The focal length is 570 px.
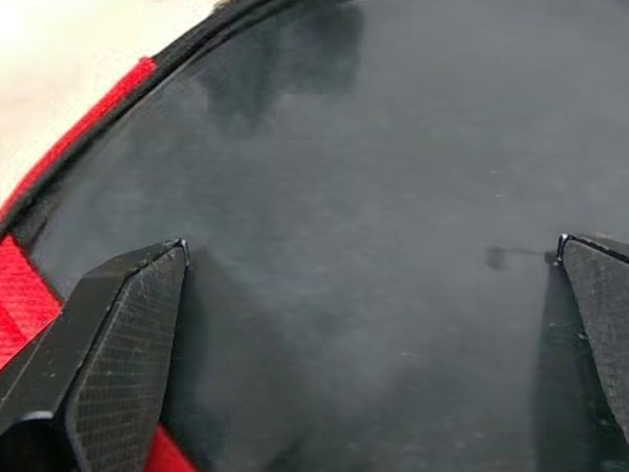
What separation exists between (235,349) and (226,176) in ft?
0.115

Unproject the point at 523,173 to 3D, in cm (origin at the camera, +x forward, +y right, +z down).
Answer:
(11.8, 4.4, -1.3)

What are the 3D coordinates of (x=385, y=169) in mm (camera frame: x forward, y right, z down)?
(117, 15, -14)

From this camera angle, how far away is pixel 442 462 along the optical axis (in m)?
0.093

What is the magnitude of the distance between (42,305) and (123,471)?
35mm

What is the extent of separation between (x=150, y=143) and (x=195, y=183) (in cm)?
1.2

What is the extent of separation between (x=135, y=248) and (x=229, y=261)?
1.7 centimetres

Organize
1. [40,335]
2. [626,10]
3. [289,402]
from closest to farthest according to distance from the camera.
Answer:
[40,335] → [289,402] → [626,10]

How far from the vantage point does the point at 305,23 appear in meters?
0.130

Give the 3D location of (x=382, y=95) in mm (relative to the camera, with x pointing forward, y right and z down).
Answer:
(124, 15, -31)

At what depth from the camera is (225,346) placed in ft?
0.327

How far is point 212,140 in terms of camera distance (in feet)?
0.380

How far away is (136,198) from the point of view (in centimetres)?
10.8

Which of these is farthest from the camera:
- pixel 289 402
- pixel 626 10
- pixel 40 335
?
pixel 626 10

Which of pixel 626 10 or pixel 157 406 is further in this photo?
pixel 626 10

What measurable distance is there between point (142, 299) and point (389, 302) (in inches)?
1.78

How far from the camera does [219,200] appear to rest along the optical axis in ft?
0.366

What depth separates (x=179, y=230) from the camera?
10.8 cm

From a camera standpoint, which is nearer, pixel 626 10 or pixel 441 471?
pixel 441 471

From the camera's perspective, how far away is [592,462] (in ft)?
0.290

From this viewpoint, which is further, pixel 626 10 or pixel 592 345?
pixel 626 10

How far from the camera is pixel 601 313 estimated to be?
0.090 metres

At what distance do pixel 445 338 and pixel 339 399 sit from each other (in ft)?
0.072
